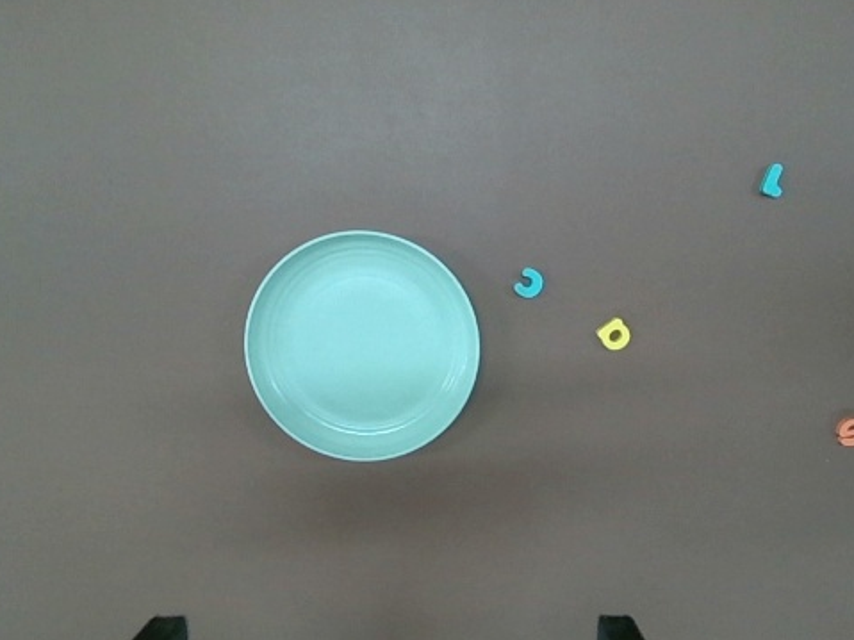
Operator: Does the plate located at x=359, y=334 measure wider than 400 millimetres across? Write 1 for yes and 0 for no.
Robot: 0
Operator: Work out how far the plate located at x=359, y=334 is from the camera's viewpoint. (Unit: mm)
Robot: 598 millimetres
